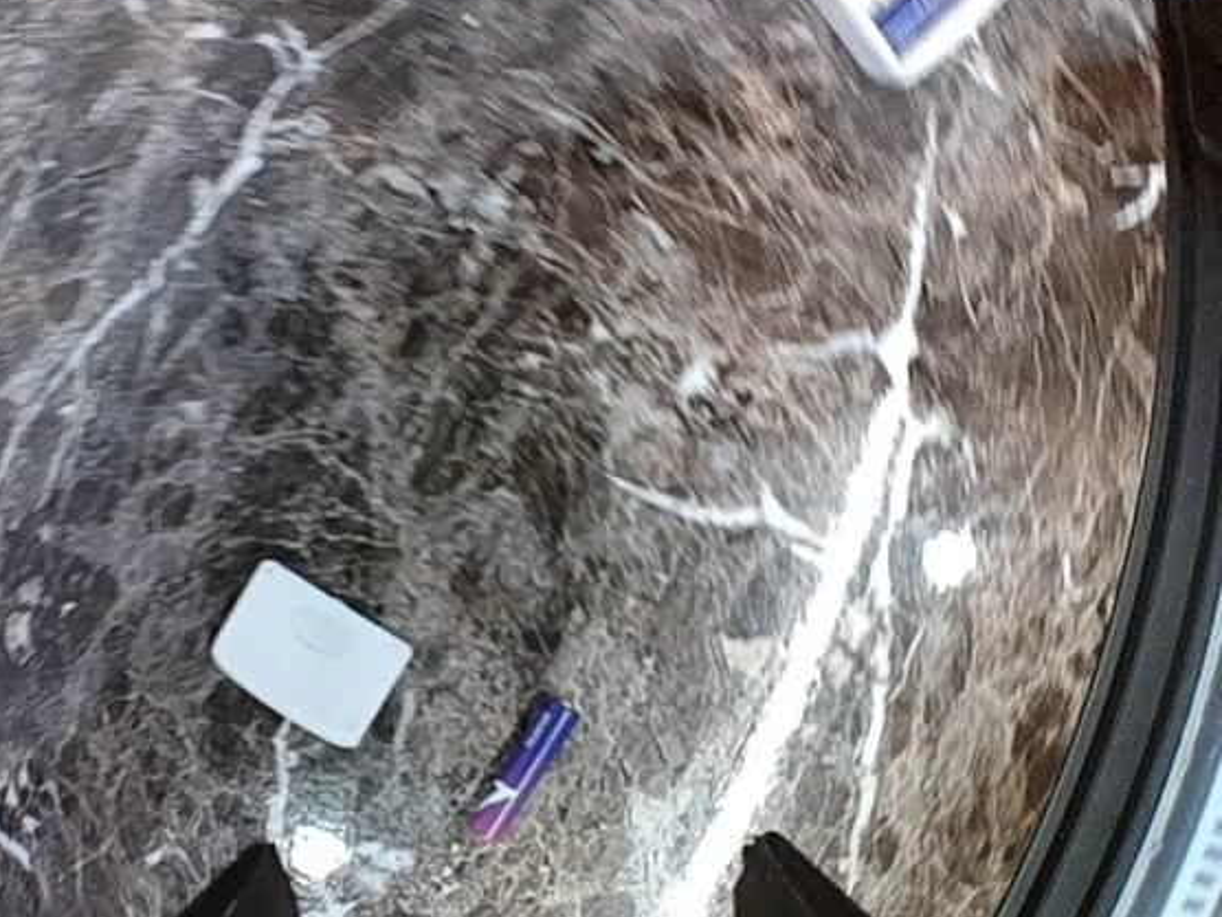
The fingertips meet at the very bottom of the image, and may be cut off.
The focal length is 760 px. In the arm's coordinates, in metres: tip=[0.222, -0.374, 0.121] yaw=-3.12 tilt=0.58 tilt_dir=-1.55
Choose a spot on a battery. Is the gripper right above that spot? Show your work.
Battery: at (530, 761)
Where the gripper would land: (517, 747)
Offset right in the image ≈ 0.004 m
Offset up in the image ≈ -0.004 m
Image right, in the arm's axes = (cos(yaw), sin(yaw)) = (cos(-3.12), sin(-3.12)) = (-1.000, -0.022)
Image up, in the arm's axes = (-sin(yaw), cos(yaw)) = (0.022, -1.000)
Move = offset right × image right + offset up × image up = 0.004 × (-1.000, -0.022) + (-0.004) × (0.022, -1.000) = (-0.004, 0.004) m
Target = tip + move = (0.222, -0.374) + (-0.004, 0.004) = (0.218, -0.370) m
Length of the move = √((-0.004)² + 0.004²) = 0.006 m
Lined up (within 0.02 m)? 0.006 < 0.02, so yes
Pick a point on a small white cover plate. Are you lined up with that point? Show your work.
Small white cover plate: at (291, 643)
Where the gripper would land: (517, 747)
Offset right in the image ≈ -0.060 m
Offset up in the image ≈ 0.028 m
Image right, in the arm's axes = (cos(yaw), sin(yaw)) = (cos(-3.12), sin(-3.12)) = (-1.000, -0.022)
Image up, in the arm's axes = (-sin(yaw), cos(yaw)) = (0.022, -1.000)
Move = offset right × image right + offset up × image up = -0.060 × (-1.000, -0.022) + 0.028 × (0.022, -1.000) = (0.061, -0.027) m
Target = tip + move = (0.222, -0.374) + (0.061, -0.027) = (0.283, -0.401) m
Length of the move = √(0.061² + (-0.027)²) = 0.067 m
Lined up (within 0.02 m)? 0.067 ≥ 0.02, so no
